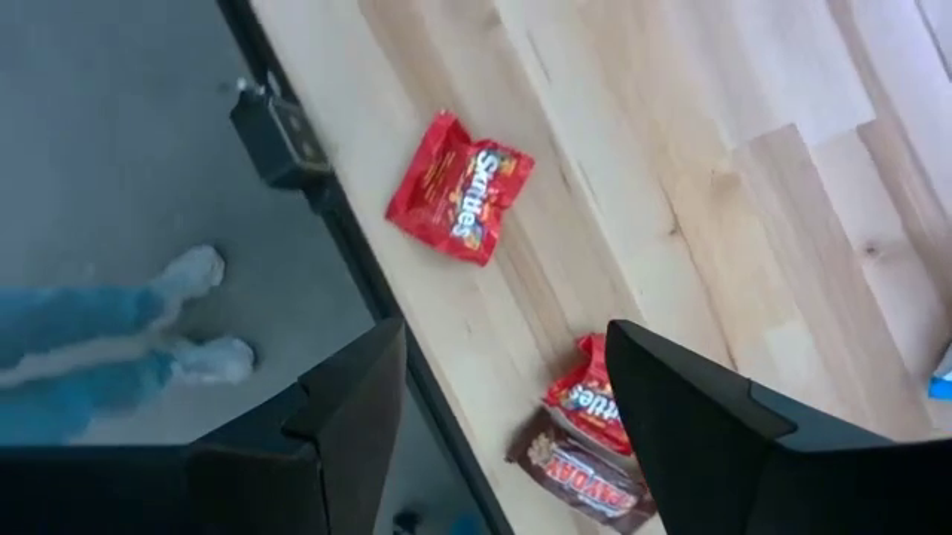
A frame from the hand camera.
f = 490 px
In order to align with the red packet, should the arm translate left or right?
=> left
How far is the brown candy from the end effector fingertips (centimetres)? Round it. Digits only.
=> 23
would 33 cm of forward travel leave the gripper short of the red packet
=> no
